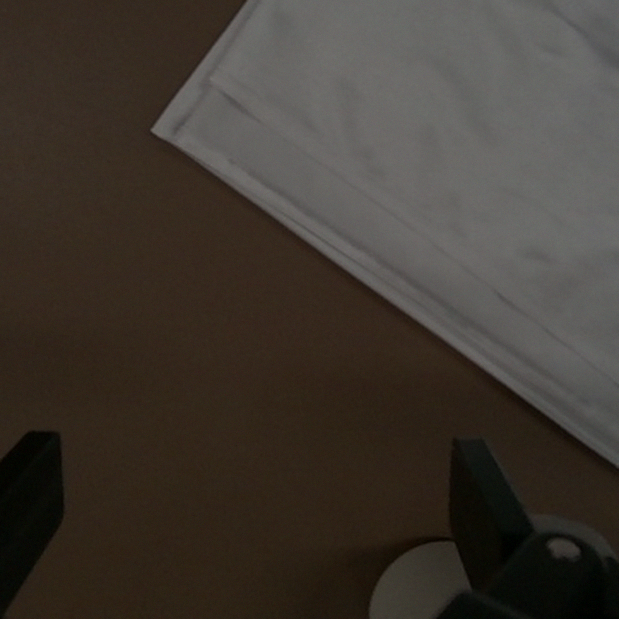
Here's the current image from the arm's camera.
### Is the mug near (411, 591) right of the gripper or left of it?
right

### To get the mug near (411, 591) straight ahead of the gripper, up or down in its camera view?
down

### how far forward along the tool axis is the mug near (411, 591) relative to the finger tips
about 17.1cm

